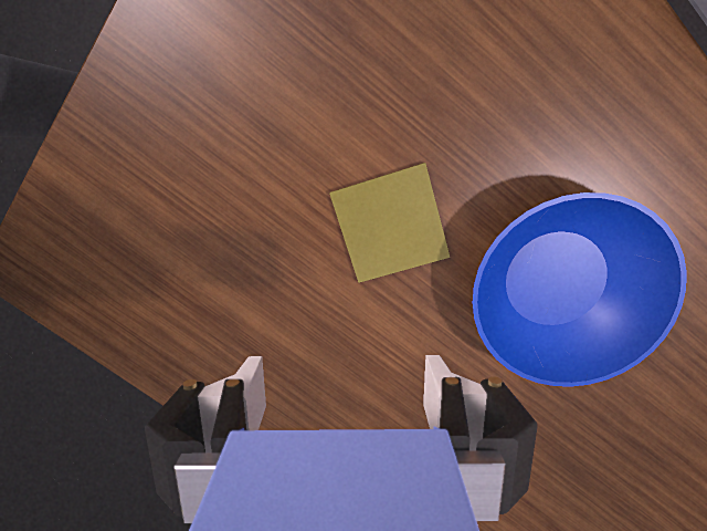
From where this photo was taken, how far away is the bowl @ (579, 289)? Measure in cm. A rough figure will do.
28 cm

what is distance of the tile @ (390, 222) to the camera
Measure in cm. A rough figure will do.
28 cm

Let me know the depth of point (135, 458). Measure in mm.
1358 mm

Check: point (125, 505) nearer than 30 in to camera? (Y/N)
N

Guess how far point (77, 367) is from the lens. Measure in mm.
1275 mm

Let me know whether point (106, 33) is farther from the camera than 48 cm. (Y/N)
N

